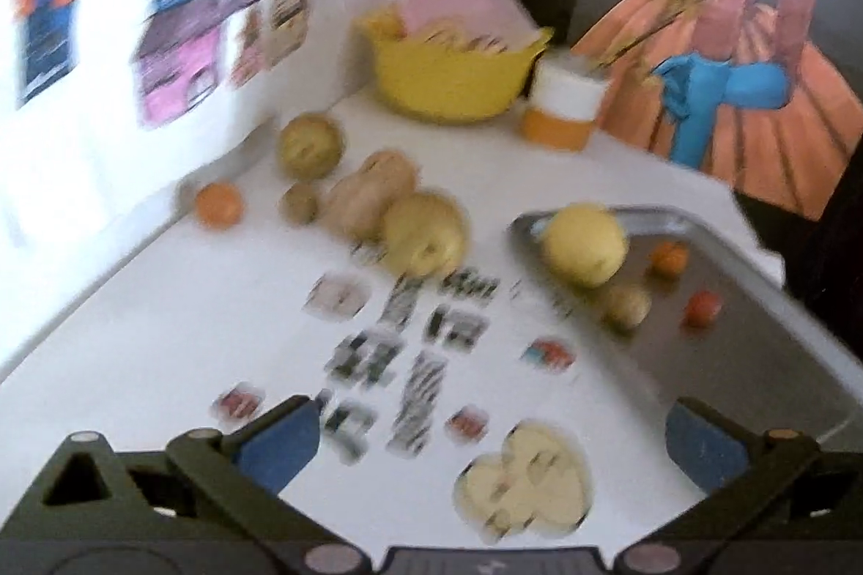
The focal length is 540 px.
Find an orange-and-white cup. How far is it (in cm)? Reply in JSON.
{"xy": [567, 93], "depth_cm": 54.7}
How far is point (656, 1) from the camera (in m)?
0.793
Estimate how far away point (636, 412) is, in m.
0.286
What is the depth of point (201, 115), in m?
0.298
